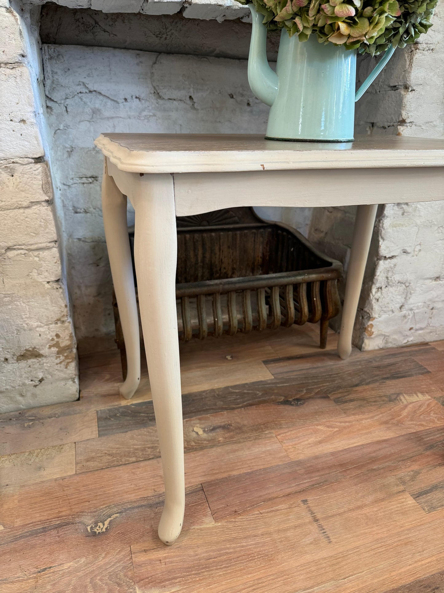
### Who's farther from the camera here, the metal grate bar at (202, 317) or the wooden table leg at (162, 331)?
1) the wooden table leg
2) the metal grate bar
2)

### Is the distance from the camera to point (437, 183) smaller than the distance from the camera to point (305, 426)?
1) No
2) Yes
2)

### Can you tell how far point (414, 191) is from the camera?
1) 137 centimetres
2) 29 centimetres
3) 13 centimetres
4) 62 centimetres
4)

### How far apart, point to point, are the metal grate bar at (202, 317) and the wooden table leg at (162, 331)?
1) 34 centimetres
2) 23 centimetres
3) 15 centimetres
1)

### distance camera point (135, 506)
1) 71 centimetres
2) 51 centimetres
1)

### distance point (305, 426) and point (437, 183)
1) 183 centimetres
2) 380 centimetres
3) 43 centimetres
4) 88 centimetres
3)

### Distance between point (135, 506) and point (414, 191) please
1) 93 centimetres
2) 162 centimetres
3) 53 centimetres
3)

